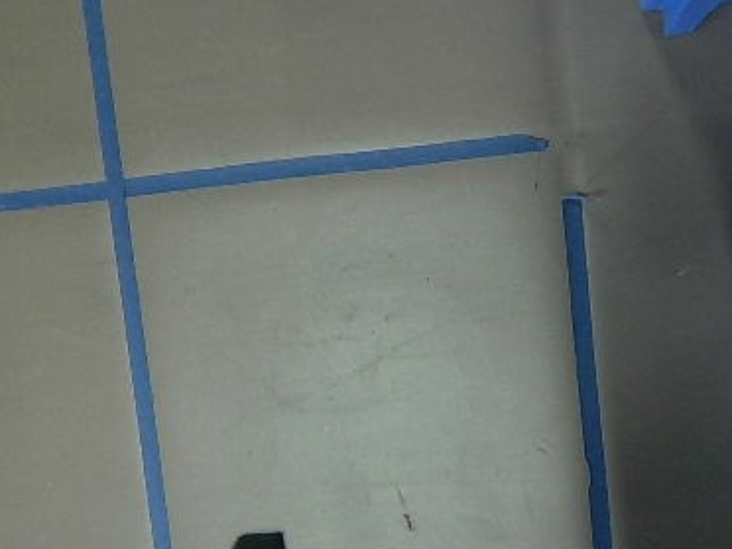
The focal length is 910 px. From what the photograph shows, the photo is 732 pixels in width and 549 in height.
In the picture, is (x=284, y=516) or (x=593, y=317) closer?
(x=593, y=317)

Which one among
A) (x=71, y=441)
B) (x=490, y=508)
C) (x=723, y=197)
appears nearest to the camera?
(x=723, y=197)

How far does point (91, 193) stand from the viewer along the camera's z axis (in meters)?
0.51

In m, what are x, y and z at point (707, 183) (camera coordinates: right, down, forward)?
(0.172, -0.046, 0.442)

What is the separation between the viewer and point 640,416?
0.46 metres

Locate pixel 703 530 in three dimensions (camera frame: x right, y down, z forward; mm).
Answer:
(176, 134, 461)

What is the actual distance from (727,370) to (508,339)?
113 mm

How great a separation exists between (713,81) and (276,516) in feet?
1.07

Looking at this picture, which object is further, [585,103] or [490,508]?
[490,508]

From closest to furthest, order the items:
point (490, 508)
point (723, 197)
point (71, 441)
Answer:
point (723, 197), point (490, 508), point (71, 441)

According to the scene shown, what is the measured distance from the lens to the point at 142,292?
514 millimetres

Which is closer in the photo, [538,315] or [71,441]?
[538,315]

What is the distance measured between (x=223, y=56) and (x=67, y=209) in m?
0.12

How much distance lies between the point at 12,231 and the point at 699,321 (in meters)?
0.37

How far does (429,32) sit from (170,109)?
0.14 m

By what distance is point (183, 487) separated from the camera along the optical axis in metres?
0.52

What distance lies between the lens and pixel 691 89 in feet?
1.44

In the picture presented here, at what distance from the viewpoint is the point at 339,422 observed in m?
0.50

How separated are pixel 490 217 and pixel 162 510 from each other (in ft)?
0.81

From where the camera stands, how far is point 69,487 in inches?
21.07

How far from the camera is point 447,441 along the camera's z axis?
1.593 feet

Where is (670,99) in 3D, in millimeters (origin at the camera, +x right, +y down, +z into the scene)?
(152, -88, 442)

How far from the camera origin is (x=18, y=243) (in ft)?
1.73
